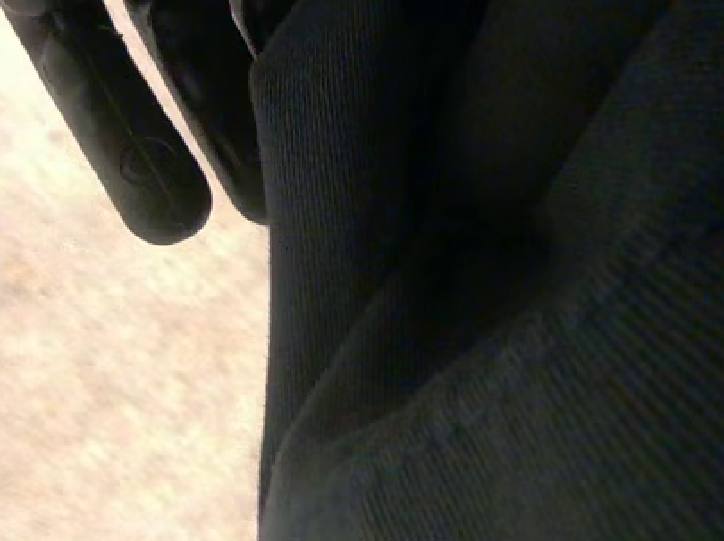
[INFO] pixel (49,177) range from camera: 69 centimetres
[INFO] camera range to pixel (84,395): 71 centimetres
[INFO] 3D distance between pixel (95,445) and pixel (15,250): 21 centimetres
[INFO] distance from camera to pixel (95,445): 72 centimetres
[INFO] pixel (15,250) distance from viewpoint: 69 centimetres
